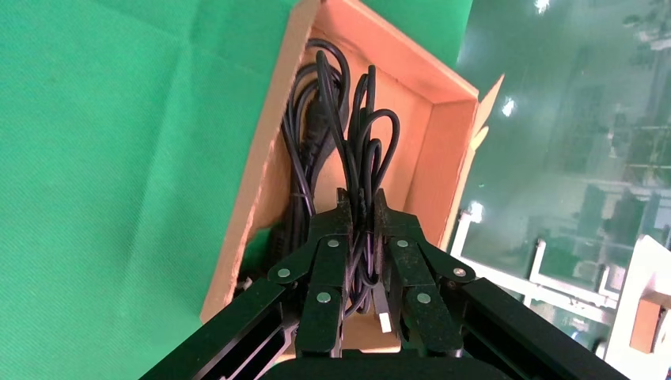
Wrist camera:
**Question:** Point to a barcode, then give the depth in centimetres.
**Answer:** There isn't a barcode in this view.

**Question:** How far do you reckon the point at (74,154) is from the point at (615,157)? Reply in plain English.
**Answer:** In the real scene, the point at (74,154) and the point at (615,157) are separated by 239.1 cm, point to point.

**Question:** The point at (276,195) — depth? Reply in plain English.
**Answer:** The camera sees the point at (276,195) at a depth of 25.9 cm.

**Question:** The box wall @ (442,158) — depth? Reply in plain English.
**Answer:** The box wall @ (442,158) has a depth from the camera of 32.8 cm.

